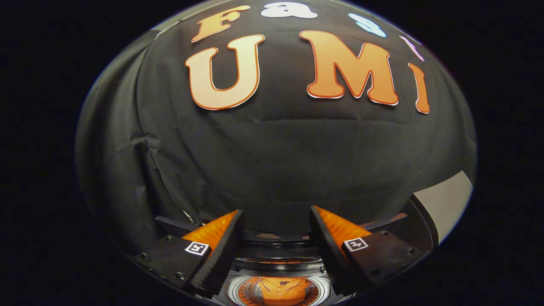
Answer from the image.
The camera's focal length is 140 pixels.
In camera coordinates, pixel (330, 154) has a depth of 17 inches.
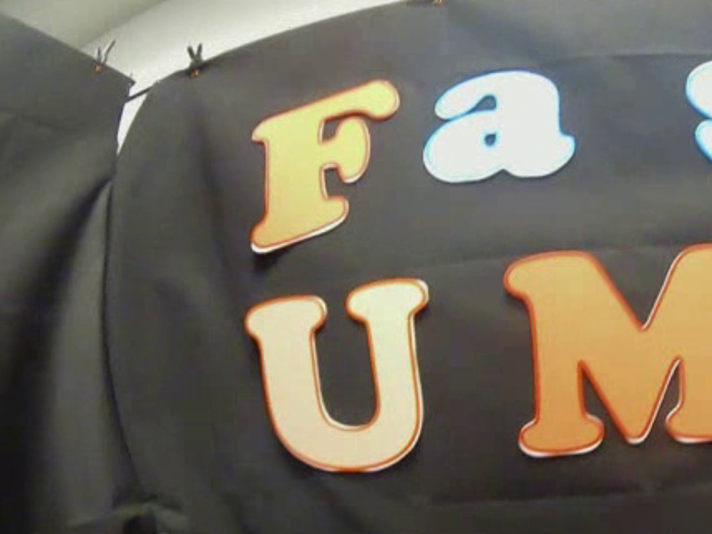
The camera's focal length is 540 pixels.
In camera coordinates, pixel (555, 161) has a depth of 29 inches.
